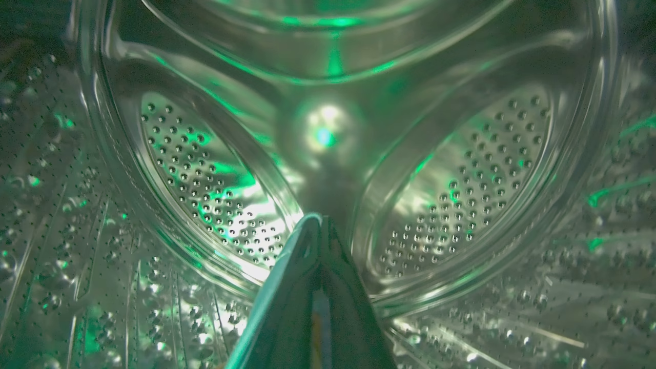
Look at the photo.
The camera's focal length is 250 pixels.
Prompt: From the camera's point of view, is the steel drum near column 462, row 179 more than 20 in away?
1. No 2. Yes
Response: 1

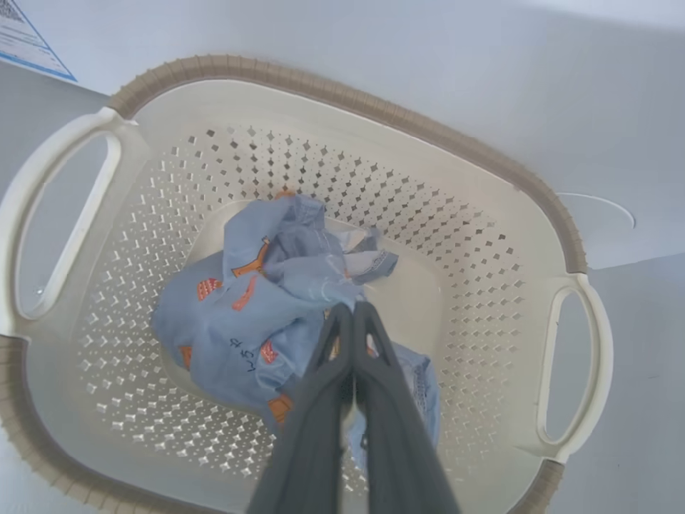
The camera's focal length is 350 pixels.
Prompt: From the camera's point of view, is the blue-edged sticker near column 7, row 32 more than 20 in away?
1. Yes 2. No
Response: 2

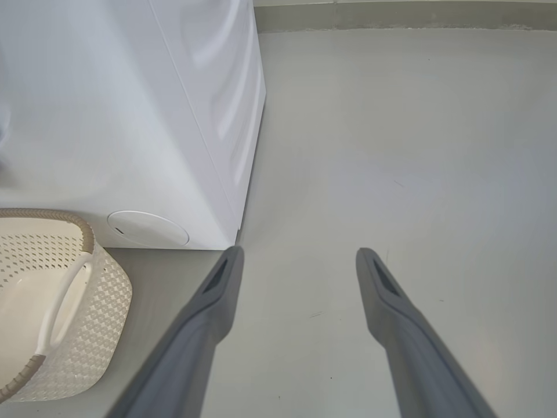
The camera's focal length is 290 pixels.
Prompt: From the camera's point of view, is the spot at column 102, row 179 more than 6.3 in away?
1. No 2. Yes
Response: 2

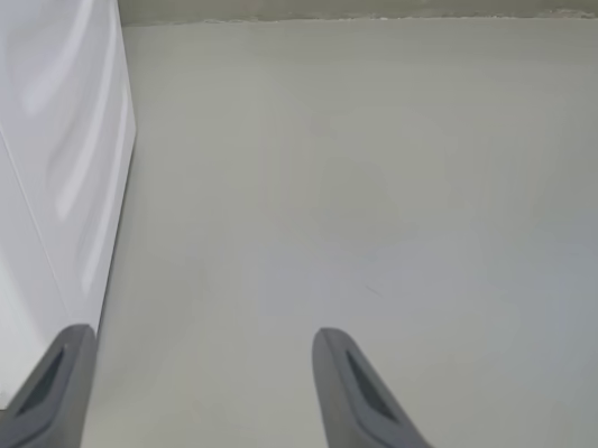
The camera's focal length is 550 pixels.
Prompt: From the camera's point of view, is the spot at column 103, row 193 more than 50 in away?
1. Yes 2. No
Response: 2

